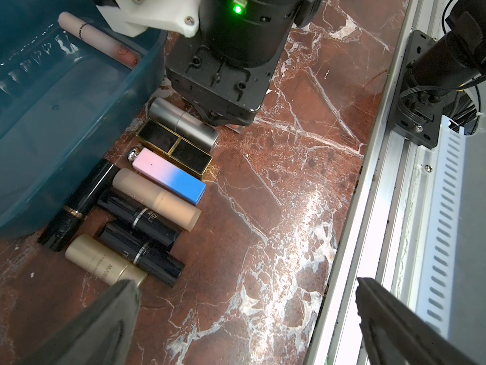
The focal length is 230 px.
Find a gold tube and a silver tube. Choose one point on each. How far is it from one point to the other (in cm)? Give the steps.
Gold tube: pixel (102, 262), depth: about 18.2 cm
Silver tube: pixel (182, 122), depth: about 23.4 cm
Gap across the image: about 12.4 cm
Depth gap = 23.4 - 18.2 = 5.2 cm
Straight-line distance = sqrt(gap across the image^2 + depth gap^2) = sqrt(12.4^2 + 5.2^2) = 13.4 cm
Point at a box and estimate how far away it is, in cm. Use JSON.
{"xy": [12, 119], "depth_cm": 21.8}
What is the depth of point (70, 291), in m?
0.188
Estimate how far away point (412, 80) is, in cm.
32.5
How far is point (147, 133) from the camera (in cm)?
22.1
